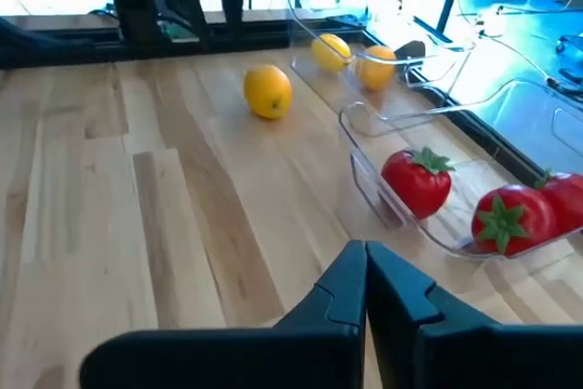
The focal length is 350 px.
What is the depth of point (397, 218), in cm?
35.7
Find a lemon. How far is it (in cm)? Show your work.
Location: (331, 58)
Opposite edges: (316, 38), (345, 67)
Apparent span = √((345 - 316)² + (67 - 38)²) = 41 px
Physical span ≈ 5.9 cm
Distance from the camera = focal length × physical span / apparent span = 350 × 5.9 / 41 = 50.4 cm
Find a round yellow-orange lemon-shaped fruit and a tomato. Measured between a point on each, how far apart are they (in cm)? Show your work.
Round yellow-orange lemon-shaped fruit: pixel (267, 81), depth ≈ 41.6 cm
Tomato: pixel (415, 174), depth ≈ 31.4 cm
Difference in the image plane ≈ 19.2 cm
Depth difference = 41.6 - 31.4 = 10.2 cm
Straight-line distance = √(difference in the image plane² + depth difference²) = √(19.2² + 10.2²) = 21.7 cm
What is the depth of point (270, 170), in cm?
38.4
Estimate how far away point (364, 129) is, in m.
0.462
